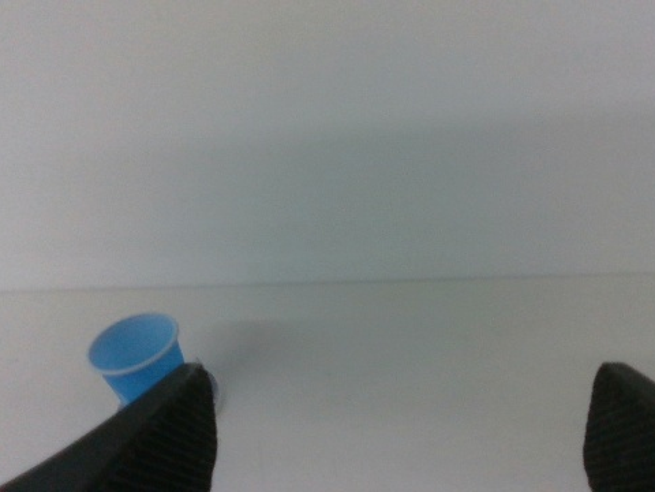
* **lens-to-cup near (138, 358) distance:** 20.6 inches
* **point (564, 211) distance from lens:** 22.9 inches
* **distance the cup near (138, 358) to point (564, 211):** 16.1 inches
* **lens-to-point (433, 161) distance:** 22.7 inches
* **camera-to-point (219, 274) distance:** 27.4 inches
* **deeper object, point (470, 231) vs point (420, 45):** point (470, 231)
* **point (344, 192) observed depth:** 24.1 inches
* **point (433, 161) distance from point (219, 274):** 10.8 inches
